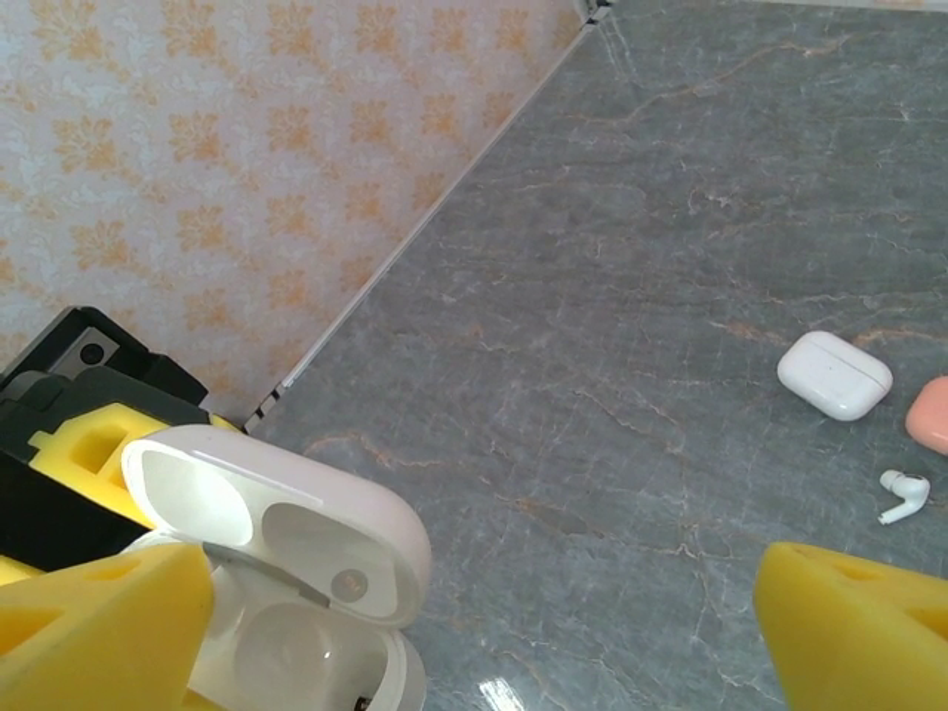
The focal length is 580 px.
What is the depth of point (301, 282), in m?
0.716
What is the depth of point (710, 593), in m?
0.356
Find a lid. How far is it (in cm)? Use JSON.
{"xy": [212, 485], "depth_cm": 9.5}
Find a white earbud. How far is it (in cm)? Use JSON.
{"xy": [913, 489], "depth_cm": 31.8}
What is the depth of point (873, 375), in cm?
34.7
